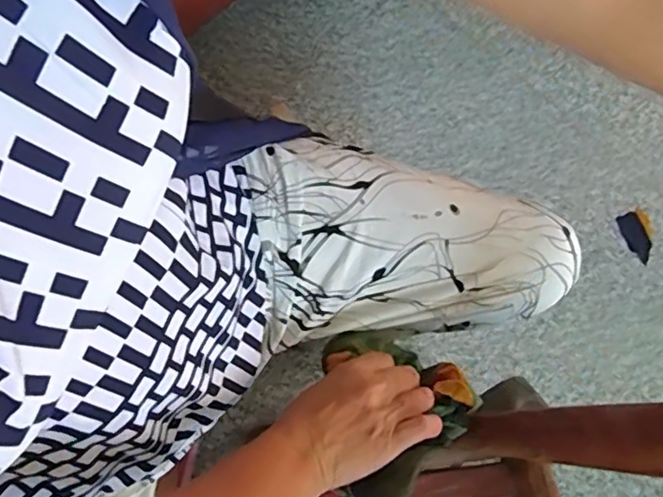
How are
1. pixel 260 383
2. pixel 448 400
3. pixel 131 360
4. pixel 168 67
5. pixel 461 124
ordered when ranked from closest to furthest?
pixel 168 67 < pixel 131 360 < pixel 448 400 < pixel 260 383 < pixel 461 124

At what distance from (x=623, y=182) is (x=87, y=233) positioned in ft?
2.90

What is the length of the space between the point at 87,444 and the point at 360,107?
705 millimetres

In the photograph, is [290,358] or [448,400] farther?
[290,358]

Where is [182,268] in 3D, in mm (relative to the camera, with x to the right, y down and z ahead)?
(-85, 12, 335)

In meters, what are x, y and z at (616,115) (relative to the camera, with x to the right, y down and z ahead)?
(0.455, -0.213, 0.962)

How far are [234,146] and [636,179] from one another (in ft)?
2.43

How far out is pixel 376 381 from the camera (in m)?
0.43

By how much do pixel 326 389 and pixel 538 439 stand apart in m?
0.15

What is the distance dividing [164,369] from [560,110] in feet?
2.66

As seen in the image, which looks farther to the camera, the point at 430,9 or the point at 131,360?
the point at 430,9

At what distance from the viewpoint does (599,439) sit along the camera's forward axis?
0.36m

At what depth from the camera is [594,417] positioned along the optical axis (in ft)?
1.20

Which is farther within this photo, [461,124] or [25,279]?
[461,124]

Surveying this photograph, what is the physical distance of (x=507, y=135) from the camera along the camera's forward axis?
0.93m

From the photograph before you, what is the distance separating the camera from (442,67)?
0.96 m

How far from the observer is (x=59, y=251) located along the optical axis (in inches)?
7.90

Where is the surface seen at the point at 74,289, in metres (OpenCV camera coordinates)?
(-0.093, 0.015, 0.213)

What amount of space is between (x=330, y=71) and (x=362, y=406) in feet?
2.17

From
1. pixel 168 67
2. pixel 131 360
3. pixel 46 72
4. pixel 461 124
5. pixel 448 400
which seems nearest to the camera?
pixel 46 72

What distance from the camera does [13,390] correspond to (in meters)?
0.19

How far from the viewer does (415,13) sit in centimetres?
98.7

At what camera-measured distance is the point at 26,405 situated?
20.3cm
